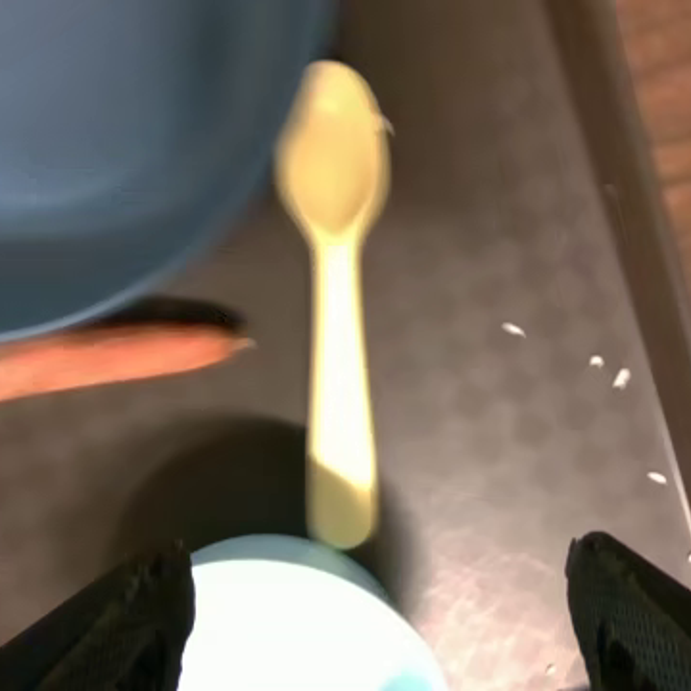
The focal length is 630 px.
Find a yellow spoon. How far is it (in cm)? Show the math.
Pixel: (334, 141)
Endpoints: (332, 62), (332, 544)
Span in pixels = 544 - 62 = 482 px
Actual span: about 16.0 cm
Depth = focal length * actual span / span in pixels = 630 * 16.0 / 482 = 20.9 cm
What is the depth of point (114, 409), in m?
0.21
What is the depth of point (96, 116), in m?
0.20
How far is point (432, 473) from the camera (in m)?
0.22
